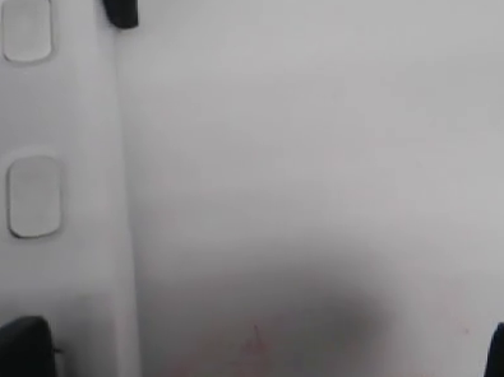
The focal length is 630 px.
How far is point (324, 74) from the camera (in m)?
0.169
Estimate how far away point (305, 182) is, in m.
0.162
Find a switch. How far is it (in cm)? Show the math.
Pixel: (35, 176)
Endpoints: (34, 157), (34, 237)
Span in the image = 237 - 157 = 80 px
True span ≈ 1.7 cm
Depth = focal length · true span / span in the image = 630 · 1.7 / 80 = 13.4 cm
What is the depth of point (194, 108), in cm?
16.6
